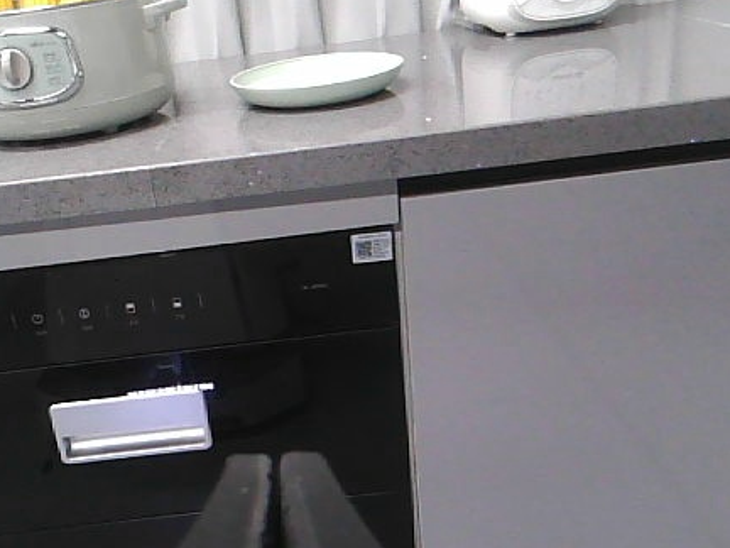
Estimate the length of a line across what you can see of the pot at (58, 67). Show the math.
True size: about 12.4 cm
Edges: (50, 7), (67, 134)
Apparent size = sqrt((67 - 50)^2 + (134 - 7)^2) = 128 px
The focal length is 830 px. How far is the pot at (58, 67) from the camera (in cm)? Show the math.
Distance = focal length * true size / apparent size = 830 * 12.4 / 128 = 80.4 cm
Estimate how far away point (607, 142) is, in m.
0.754
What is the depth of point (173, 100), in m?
1.044
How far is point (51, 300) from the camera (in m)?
0.834
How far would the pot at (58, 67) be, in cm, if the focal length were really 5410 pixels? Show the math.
Distance = focal length * true size / apparent size = 5410 * 12.4 / 128 = 524.1 cm
